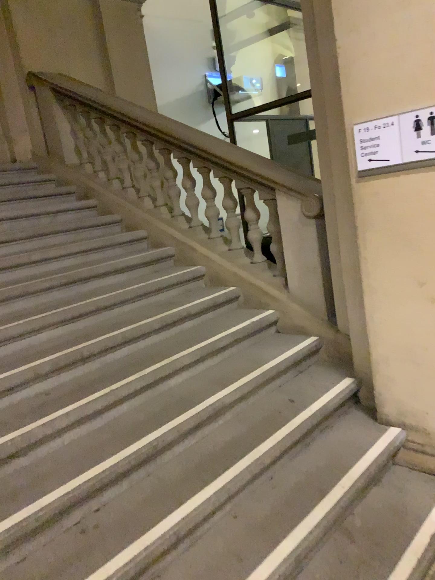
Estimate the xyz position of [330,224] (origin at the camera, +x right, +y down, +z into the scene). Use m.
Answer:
(0.63, -0.33, 2.66)

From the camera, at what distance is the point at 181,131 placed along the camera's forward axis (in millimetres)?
3660

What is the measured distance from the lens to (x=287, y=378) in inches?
112

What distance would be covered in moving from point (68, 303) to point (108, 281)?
404 mm

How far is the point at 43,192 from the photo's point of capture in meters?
4.50

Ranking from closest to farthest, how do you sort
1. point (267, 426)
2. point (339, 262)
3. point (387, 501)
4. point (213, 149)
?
1. point (387, 501)
2. point (267, 426)
3. point (339, 262)
4. point (213, 149)

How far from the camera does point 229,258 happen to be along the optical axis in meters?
3.58

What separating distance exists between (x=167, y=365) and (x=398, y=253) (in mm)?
1325

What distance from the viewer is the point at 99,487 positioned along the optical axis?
77.0 inches

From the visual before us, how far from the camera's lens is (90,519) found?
184 cm

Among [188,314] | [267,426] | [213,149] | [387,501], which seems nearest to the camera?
[387,501]

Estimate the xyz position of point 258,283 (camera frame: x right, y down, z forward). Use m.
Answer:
(0.29, 0.00, 3.37)

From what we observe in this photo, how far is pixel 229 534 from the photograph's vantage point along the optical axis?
6.12ft

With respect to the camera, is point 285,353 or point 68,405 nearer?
point 68,405

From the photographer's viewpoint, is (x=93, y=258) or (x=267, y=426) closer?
(x=267, y=426)

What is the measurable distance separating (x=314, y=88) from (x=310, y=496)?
1967 millimetres

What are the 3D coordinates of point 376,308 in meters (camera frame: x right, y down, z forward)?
(0.79, 0.12, 2.39)

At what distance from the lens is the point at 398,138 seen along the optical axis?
2096 mm

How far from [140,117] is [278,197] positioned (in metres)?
1.57

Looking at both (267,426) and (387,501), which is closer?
(387,501)

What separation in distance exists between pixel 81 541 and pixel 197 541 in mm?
432

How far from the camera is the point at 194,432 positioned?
2332mm

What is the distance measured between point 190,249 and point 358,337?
5.43 feet
